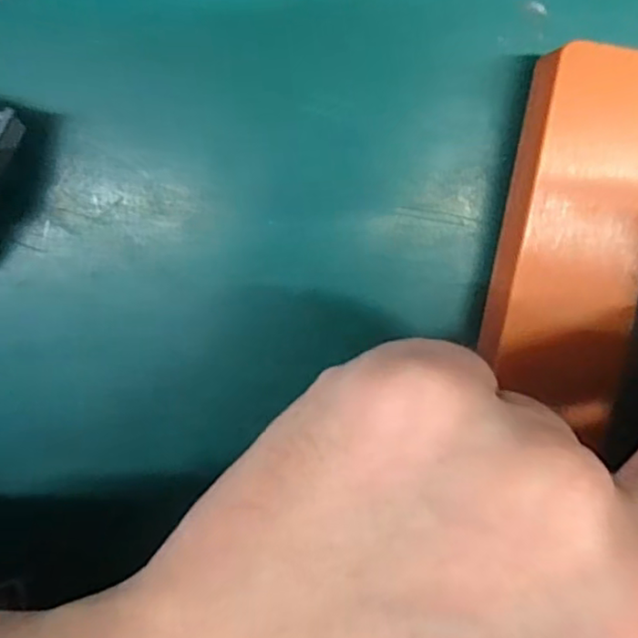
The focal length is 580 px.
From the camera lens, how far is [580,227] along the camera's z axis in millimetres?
148

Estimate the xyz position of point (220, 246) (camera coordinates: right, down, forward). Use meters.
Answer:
(-0.029, -0.022, 0.161)

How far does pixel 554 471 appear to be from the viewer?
87 millimetres

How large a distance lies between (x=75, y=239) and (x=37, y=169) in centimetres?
2.3

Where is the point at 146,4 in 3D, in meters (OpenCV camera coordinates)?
(-0.050, -0.090, 0.148)

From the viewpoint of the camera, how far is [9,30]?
0.142 meters

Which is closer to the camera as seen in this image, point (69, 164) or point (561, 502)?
point (561, 502)

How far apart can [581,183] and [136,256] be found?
11.7cm

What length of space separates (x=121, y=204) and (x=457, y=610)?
12.4cm

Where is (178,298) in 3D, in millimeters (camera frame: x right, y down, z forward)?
(-41, -7, 163)

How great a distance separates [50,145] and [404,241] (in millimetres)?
105

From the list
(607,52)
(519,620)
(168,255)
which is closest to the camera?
(519,620)

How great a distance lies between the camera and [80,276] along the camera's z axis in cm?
16.1

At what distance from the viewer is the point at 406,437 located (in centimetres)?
9.1

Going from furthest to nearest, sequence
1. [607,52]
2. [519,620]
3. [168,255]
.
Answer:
[168,255] > [607,52] > [519,620]

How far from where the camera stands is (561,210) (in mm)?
147

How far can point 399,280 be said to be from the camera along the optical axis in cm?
17.0

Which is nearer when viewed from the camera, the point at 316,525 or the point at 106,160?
the point at 316,525

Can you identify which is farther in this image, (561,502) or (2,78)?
(2,78)

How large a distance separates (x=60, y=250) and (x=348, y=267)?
8.3cm

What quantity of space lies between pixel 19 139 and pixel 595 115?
146 millimetres

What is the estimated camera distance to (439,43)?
15.4cm

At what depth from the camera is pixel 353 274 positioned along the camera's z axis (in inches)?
6.67
